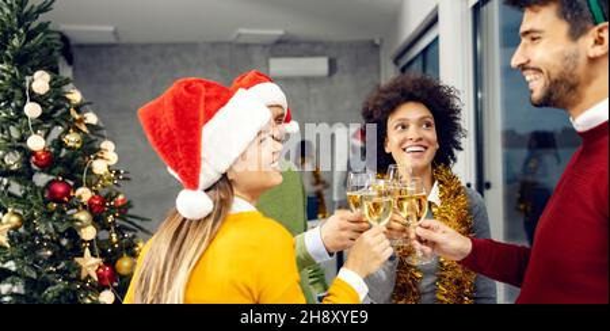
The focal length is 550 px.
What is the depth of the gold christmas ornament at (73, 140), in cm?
220.1
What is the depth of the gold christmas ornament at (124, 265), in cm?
229.7
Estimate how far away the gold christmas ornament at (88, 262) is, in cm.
218.2
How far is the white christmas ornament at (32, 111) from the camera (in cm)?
207.4
